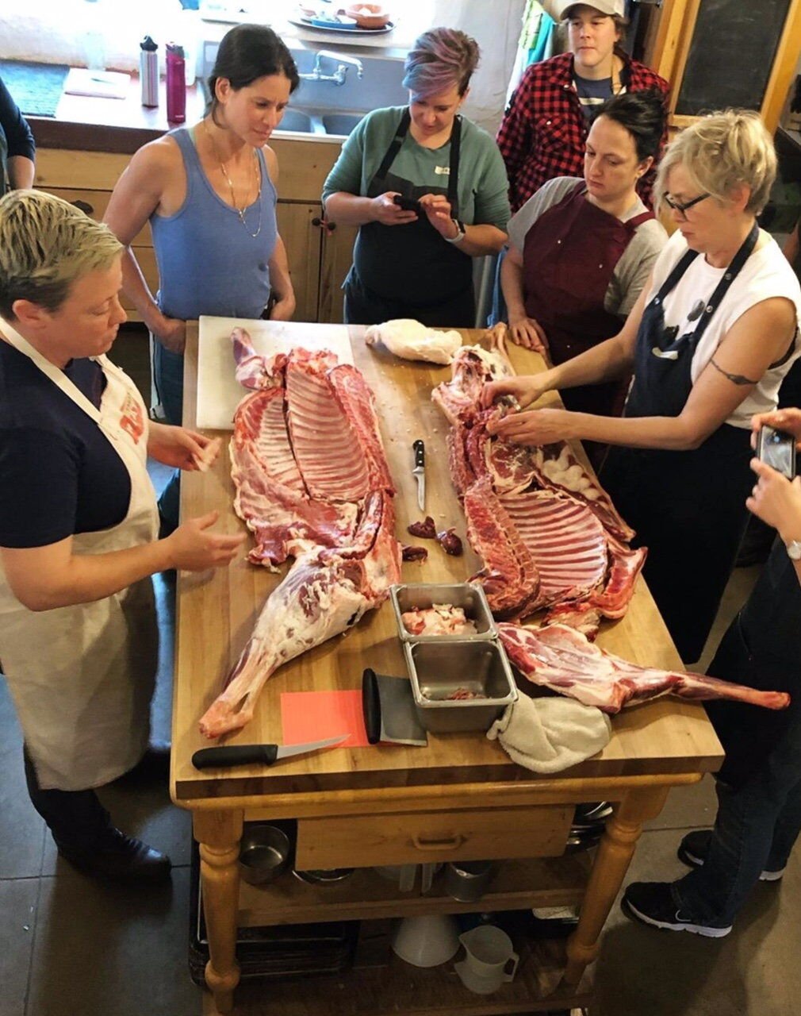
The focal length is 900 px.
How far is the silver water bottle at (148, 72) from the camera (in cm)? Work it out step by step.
Opposite edges: (149, 36), (149, 109)
Real size across the line of sight ≈ 32.8 cm
Size in pixels = 109 - 36 = 73 px
Distance from the camera = focal length · real size / size in pixels = 900 · 32.8 / 73 = 404.4 cm
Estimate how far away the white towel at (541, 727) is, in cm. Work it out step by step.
Opposite edges: (487, 732), (612, 732)
Real size across the line of sight ≈ 21.2 cm
Size in pixels = 612 - 487 = 125 px
Distance from the camera = focal length · real size / size in pixels = 900 · 21.2 / 125 = 152.6 cm
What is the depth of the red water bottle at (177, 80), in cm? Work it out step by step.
Opposite edges: (176, 44), (175, 126)
Real size across the line of sight ≈ 36.4 cm
Size in pixels = √((176 - 175)² + (126 - 44)²) = 82 px
Distance from the camera = focal length · real size / size in pixels = 900 · 36.4 / 82 = 399.5 cm
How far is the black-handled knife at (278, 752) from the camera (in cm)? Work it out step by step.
Opposite edges: (191, 758), (338, 747)
Real size across the line of sight ≈ 23.8 cm
Size in pixels = √((338 - 191)² + (758 - 747)²) = 147 px
Distance from the camera = focal length · real size / size in pixels = 900 · 23.8 / 147 = 145.7 cm
